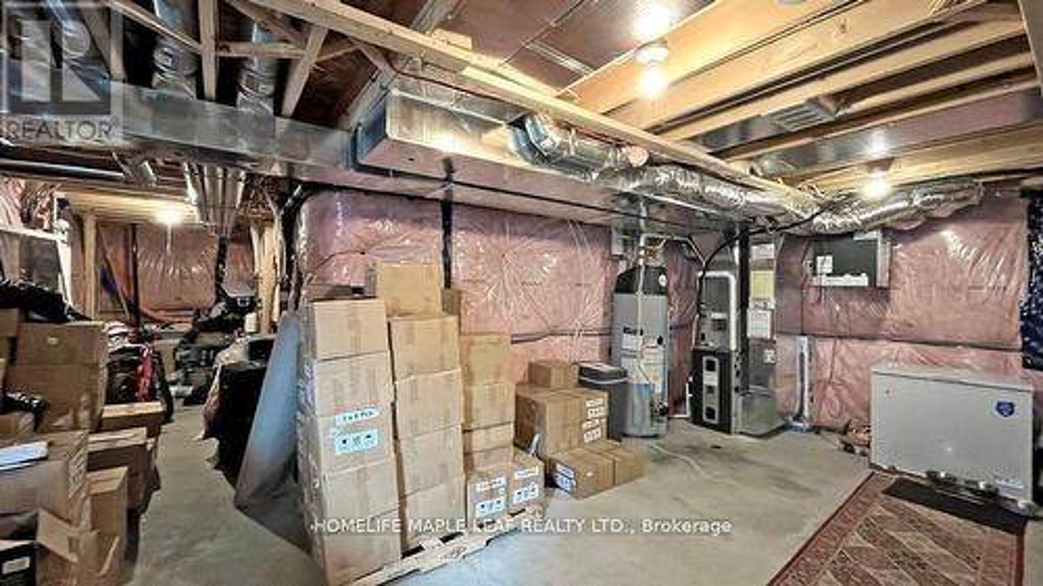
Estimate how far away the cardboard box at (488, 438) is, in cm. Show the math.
Endpoints: (463, 442), (514, 434)
True span ≈ 30.7 cm
Span in pixels = √((514 - 463)² + (442 - 434)²) = 52 px
Focal length ≈ 460 px
Distance from the camera = focal length × true span / span in pixels = 460 × 30.7 / 52 = 271.6 cm
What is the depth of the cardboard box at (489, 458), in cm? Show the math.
Endpoints: (464, 462), (513, 453)
True span ≈ 29.5 cm
Span in pixels = √((513 - 464)² + (462 - 453)²) = 50 px
Distance from the camera = focal length × true span / span in pixels = 460 × 29.5 / 50 = 271.4 cm
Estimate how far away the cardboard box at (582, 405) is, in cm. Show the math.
Endpoints: (562, 394), (607, 394)
True span ≈ 33.6 cm
Span in pixels = 607 - 562 = 45 px
Distance from the camera = focal length × true span / span in pixels = 460 × 33.6 / 45 = 343.5 cm
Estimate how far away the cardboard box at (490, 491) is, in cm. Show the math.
Endpoints: (482, 467), (482, 524)
True span ≈ 31.5 cm
Span in pixels = 524 - 467 = 57 px
Distance from the camera = focal length × true span / span in pixels = 460 × 31.5 / 57 = 254.2 cm
